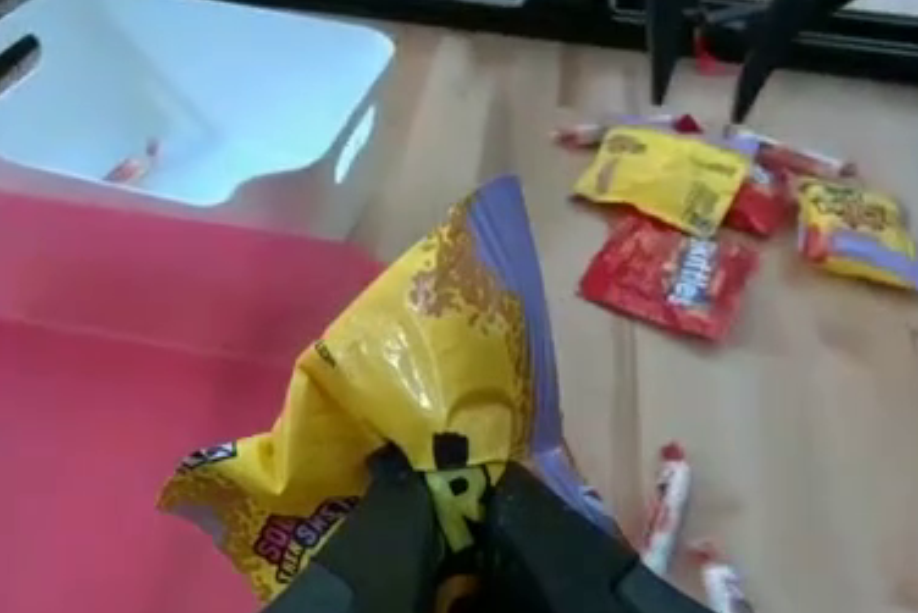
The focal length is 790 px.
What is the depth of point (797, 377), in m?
0.358
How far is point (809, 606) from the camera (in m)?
0.281
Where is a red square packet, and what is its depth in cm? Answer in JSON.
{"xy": [670, 277], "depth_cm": 39.6}
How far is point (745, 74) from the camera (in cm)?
25.1
